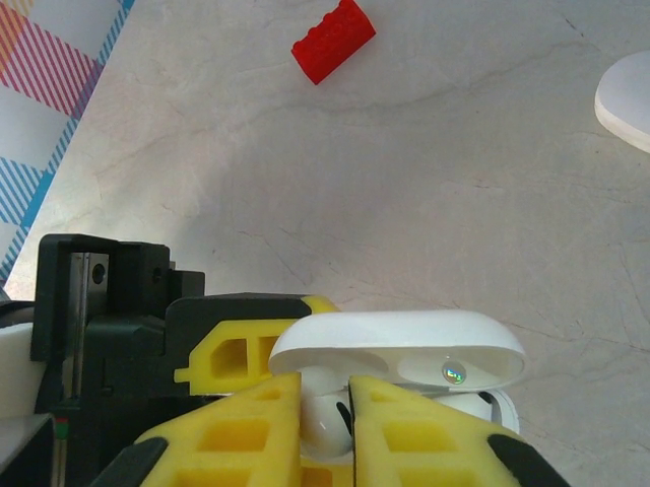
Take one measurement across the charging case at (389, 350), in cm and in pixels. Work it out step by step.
Physical size ≈ 5.6 cm
Edge pixels: (285, 330), (521, 377)
Size in pixels = sqrt((521 - 285)^2 + (377 - 330)^2) = 241 px
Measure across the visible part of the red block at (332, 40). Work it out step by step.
Physical size ≈ 3.5 cm
Edge pixels: (318, 24), (348, 58)
Size in pixels = sqrt((348 - 318)^2 + (58 - 24)^2) = 45 px
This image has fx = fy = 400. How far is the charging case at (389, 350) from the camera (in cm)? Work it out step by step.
Depth = focal length * physical size / size in pixels = 400 * 5.6 / 241 = 9.3 cm
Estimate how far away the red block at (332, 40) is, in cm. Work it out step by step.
Depth = focal length * physical size / size in pixels = 400 * 3.5 / 45 = 31.1 cm
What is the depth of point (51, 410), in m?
0.102
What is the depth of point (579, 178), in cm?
23.0
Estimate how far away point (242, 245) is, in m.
0.343
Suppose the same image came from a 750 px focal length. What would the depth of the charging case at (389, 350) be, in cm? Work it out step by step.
Depth = focal length * physical size / size in pixels = 750 * 5.6 / 241 = 17.4 cm
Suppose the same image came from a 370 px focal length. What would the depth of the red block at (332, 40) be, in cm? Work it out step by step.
Depth = focal length * physical size / size in pixels = 370 * 3.5 / 45 = 28.8 cm
